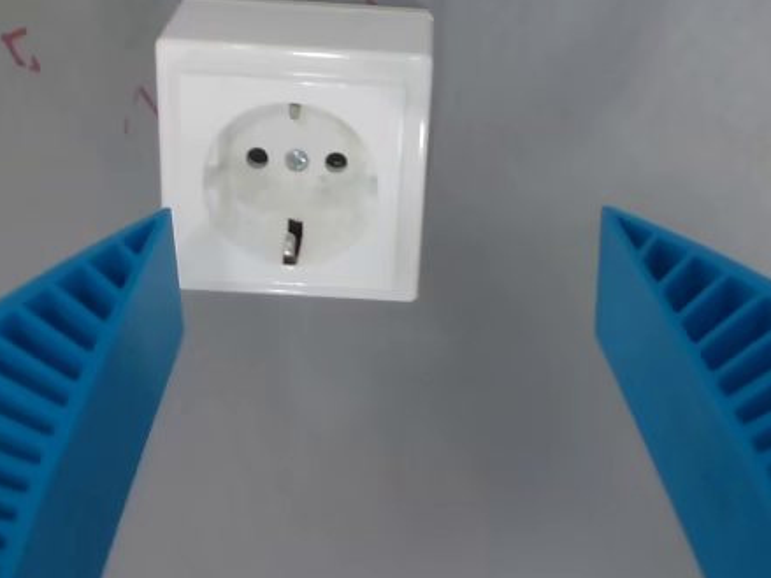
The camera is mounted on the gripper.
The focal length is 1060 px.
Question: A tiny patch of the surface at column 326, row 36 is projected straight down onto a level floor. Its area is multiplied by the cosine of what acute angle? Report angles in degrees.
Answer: Approximately 87 degrees.

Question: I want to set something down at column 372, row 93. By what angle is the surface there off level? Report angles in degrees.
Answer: Approximately 5 degrees.

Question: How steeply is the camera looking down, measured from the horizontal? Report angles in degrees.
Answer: Approximately 63 degrees.

